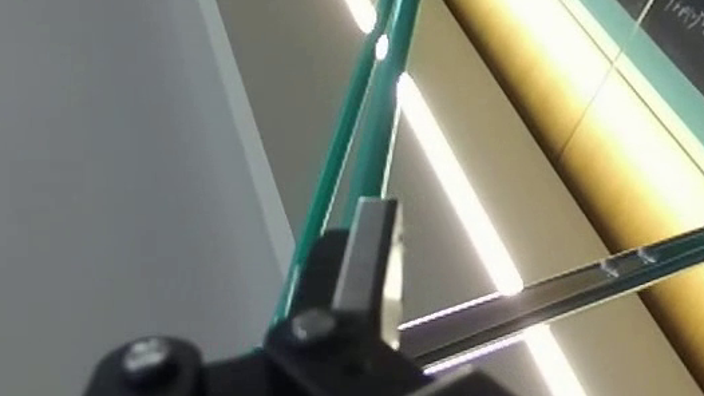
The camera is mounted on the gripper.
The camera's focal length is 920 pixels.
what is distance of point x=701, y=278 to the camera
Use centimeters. 245.2 cm
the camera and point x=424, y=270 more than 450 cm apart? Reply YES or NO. NO
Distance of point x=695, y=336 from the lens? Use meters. 2.470 m
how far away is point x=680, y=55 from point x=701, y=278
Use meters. 0.645 m
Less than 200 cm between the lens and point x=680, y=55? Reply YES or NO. NO
